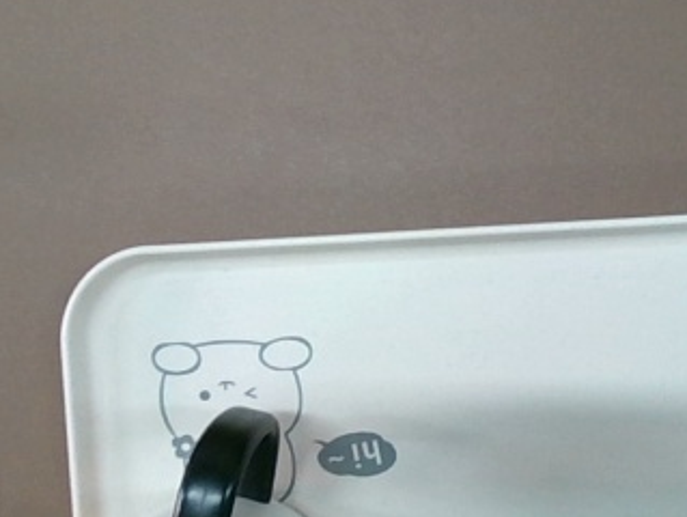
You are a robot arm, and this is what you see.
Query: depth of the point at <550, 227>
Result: ~28.6 centimeters
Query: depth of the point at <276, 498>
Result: ~30.0 centimeters
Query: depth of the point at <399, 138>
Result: ~29.9 centimeters
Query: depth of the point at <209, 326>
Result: ~30.5 centimeters
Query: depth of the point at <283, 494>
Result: ~30.0 centimeters
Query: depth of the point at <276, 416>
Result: ~30.1 centimeters
